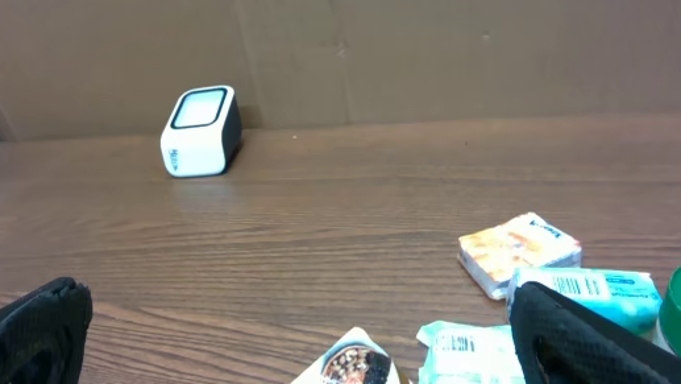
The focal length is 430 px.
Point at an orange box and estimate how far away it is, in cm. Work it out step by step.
Location: (522, 254)
Edges: (468, 272), (569, 235)
Size in pixels = √((569 - 468)² + (272 - 235)²) = 108 px
Physical size ≈ 8.0 cm
Distance = focal length × physical size / size in pixels = 430 × 8.0 / 108 = 31.9 cm
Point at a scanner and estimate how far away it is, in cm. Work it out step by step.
Location: (203, 128)
Edges: (163, 131), (241, 131)
Size in pixels = 241 - 163 = 78 px
Physical size ≈ 11.0 cm
Distance = focal length × physical size / size in pixels = 430 × 11.0 / 78 = 60.6 cm
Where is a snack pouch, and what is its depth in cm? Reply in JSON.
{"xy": [354, 363], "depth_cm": 24.8}
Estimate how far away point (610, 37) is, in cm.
50.6
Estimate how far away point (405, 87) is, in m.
0.61
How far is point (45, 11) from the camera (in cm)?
73.8
